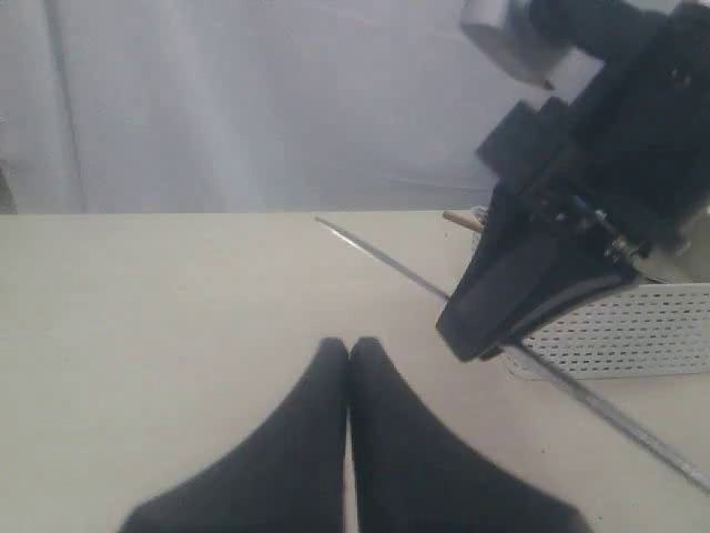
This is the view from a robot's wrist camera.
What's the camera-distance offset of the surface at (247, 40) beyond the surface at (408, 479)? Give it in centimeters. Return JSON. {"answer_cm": 71.0}
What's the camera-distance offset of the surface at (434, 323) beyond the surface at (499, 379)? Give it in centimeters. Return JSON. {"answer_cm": 6.8}
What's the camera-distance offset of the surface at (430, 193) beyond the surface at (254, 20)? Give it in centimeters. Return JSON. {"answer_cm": 17.4}
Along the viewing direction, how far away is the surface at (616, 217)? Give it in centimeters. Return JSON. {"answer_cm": 17.6}
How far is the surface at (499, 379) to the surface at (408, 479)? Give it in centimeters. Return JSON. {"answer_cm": 40.6}
